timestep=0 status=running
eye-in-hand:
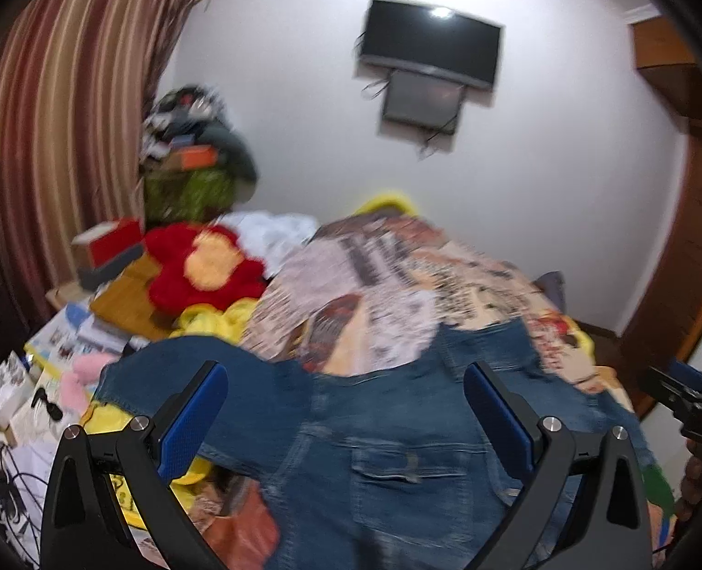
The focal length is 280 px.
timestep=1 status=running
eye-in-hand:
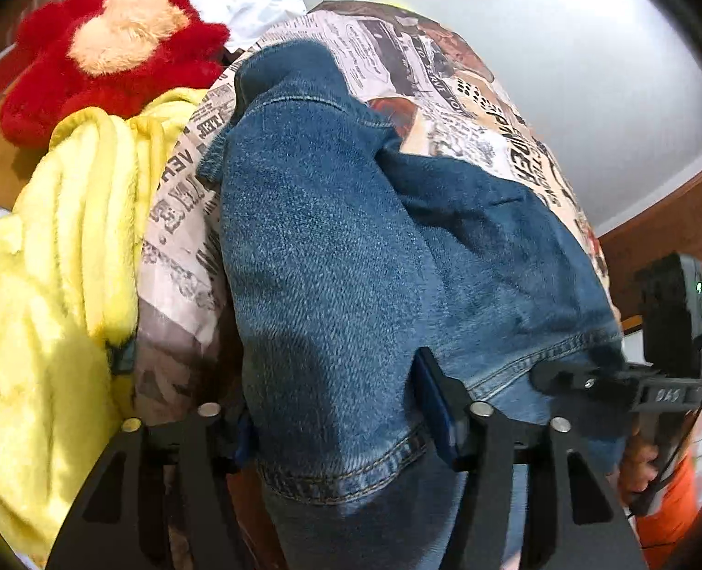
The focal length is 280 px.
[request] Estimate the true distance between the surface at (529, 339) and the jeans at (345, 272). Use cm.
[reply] 11.7 cm.
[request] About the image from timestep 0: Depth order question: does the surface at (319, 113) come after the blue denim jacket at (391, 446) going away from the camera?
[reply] Yes.
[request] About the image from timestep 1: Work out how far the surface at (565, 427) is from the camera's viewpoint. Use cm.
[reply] 5.4 cm.
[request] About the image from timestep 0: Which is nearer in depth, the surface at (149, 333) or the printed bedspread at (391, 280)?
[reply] The surface at (149, 333).
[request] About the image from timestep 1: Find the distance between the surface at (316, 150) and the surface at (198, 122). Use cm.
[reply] 12.3 cm.
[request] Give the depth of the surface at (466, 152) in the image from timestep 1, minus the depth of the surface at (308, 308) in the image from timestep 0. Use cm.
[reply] -28.5 cm.
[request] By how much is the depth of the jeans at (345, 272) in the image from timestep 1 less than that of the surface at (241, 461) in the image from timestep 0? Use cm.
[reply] 16.8 cm.
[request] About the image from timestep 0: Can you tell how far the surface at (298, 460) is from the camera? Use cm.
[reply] 26.8 cm.
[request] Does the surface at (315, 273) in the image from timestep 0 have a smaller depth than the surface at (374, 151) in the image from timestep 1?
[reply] No.
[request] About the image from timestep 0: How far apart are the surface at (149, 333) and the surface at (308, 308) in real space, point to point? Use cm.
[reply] 34.4 cm.
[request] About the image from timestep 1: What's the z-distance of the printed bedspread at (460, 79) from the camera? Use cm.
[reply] 37.3 cm.
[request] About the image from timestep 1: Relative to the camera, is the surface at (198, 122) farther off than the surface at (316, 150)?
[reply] Yes.
